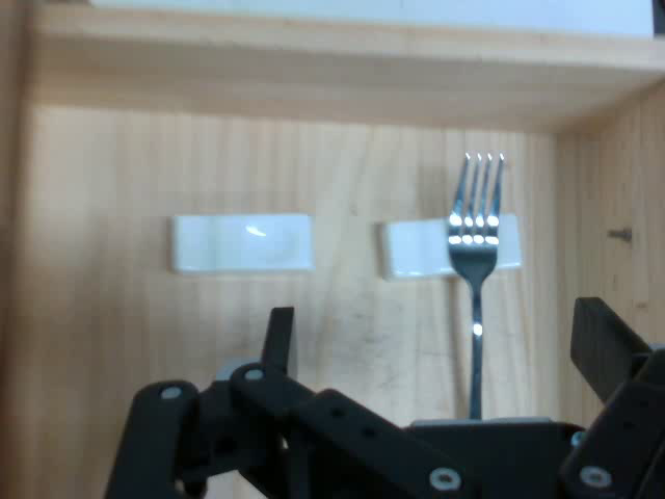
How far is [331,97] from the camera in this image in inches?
13.29

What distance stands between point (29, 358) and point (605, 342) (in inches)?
11.41

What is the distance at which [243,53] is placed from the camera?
0.30m

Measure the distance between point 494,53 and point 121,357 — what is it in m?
0.24

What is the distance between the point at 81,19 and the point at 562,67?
22.4 cm

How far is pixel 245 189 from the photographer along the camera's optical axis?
0.36 meters

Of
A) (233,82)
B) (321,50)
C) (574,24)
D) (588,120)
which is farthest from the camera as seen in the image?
(574,24)

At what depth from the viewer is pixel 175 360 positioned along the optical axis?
340 mm

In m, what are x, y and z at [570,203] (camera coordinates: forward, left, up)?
(0.367, -0.138, 0.026)

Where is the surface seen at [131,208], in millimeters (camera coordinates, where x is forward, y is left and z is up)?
(352, 112, 22)

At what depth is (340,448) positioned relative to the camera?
10.4 centimetres

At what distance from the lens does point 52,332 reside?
339mm

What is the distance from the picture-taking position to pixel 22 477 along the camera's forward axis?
0.33m

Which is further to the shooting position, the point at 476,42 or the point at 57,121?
the point at 57,121

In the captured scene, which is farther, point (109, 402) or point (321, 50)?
point (109, 402)

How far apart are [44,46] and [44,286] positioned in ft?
0.41

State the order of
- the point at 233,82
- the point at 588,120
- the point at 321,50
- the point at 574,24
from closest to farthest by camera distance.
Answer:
the point at 321,50
the point at 233,82
the point at 588,120
the point at 574,24

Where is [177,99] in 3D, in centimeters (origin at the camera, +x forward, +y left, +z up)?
(34.6, 8.5, 8.2)

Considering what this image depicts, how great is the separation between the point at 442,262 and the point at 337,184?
0.245ft

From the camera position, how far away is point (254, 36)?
290 mm

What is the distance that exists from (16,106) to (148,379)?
0.15m

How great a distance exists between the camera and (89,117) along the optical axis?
1.176 ft

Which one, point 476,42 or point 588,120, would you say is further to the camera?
point 588,120
